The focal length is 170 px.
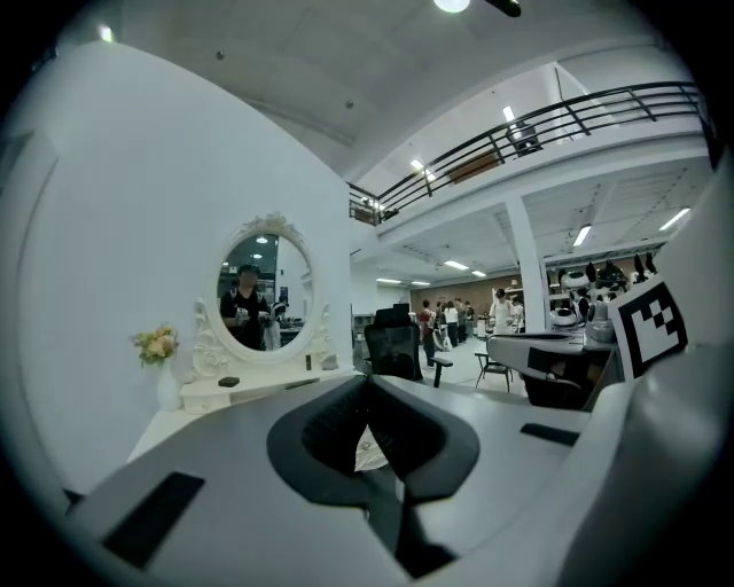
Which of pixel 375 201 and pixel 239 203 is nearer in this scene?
pixel 239 203

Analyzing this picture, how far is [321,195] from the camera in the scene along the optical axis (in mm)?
1047

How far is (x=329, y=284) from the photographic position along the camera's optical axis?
1032mm

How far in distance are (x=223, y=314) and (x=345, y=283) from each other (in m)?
0.716

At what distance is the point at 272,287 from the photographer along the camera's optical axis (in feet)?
2.707

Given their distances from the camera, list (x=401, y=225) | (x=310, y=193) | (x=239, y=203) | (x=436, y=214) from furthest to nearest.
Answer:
(x=401, y=225), (x=436, y=214), (x=310, y=193), (x=239, y=203)

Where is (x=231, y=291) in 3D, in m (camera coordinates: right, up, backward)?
(-0.620, 0.002, -0.667)

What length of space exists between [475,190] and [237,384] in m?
3.313

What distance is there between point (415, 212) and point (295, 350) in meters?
3.147

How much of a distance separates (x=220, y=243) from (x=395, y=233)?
3315mm

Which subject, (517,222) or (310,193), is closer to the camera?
(310,193)

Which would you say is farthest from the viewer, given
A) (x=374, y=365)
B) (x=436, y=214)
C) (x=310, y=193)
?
(x=436, y=214)

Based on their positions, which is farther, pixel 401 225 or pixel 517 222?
pixel 401 225

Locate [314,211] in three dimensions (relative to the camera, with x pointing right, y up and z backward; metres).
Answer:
(-0.331, 0.502, -0.996)

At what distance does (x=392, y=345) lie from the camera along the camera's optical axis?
5.182ft

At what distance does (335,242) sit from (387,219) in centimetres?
301.6

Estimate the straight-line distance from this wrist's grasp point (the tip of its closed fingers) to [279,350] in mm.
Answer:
822

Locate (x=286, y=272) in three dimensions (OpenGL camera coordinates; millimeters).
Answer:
(-441, 108, -881)

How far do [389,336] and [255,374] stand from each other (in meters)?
1.183

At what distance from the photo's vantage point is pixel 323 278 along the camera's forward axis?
1006mm

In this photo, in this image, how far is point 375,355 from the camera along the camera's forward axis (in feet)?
5.085

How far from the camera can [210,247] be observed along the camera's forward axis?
1.958 ft

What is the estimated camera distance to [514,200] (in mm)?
1702

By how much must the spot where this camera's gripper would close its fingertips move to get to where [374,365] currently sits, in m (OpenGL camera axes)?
(0.051, -0.622, -1.419)

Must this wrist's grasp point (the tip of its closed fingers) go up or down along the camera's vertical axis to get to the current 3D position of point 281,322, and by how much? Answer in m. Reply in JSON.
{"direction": "down", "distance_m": 0.103}

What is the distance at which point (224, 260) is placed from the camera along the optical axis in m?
0.636

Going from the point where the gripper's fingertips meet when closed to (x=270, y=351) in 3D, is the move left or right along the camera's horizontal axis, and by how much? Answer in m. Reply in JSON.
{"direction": "left", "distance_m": 0.478}
